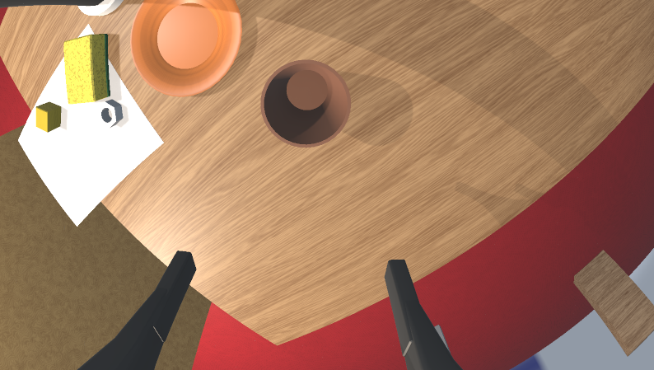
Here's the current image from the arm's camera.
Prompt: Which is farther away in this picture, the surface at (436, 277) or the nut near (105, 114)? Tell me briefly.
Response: The surface at (436, 277) is the farther one.

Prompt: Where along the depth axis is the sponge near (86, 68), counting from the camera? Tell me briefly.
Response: 23.7 cm or so.

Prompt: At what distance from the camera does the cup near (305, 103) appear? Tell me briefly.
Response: Roughly 31.4 cm.

